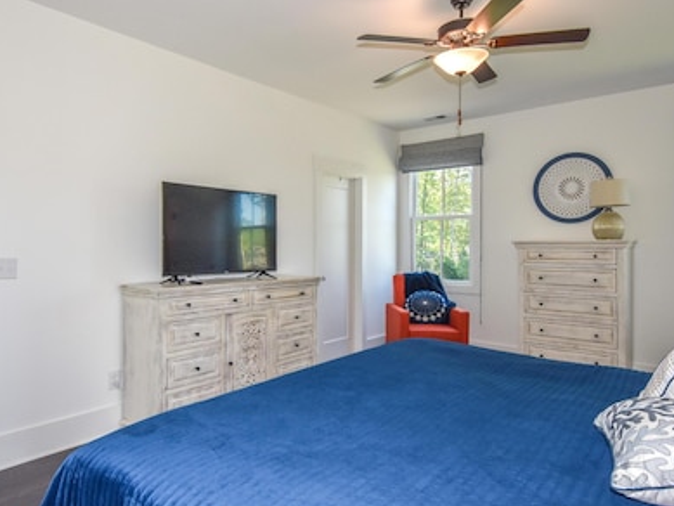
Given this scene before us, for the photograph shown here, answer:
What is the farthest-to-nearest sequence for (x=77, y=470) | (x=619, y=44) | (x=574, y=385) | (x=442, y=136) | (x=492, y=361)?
1. (x=442, y=136)
2. (x=619, y=44)
3. (x=492, y=361)
4. (x=574, y=385)
5. (x=77, y=470)

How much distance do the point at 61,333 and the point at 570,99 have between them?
4897 mm

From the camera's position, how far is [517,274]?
524 centimetres

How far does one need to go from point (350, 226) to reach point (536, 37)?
3113mm

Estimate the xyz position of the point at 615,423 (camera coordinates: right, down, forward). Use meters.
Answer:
(0.73, 0.46, 1.37)

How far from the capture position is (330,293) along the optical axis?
202 inches

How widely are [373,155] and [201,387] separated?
136 inches

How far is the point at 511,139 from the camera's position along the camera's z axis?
531 cm

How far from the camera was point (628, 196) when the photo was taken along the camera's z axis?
4.60 m

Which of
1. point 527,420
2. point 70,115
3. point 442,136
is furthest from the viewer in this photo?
point 442,136

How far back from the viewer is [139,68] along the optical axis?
3167mm

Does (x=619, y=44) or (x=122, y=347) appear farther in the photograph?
(x=619, y=44)

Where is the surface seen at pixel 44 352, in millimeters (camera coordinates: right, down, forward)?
(-1748, 593, 2658)

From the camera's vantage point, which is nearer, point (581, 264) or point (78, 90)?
point (78, 90)

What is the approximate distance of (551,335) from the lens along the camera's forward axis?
4.70 meters

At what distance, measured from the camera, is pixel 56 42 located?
272 centimetres

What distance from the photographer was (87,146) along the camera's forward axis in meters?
2.87

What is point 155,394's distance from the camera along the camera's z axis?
2803 millimetres

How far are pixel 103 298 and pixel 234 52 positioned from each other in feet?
6.50

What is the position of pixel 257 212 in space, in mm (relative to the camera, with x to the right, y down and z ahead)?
(-675, -334, 3883)

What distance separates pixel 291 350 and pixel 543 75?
3071mm

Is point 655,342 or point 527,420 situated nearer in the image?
point 527,420

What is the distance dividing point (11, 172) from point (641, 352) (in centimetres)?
525
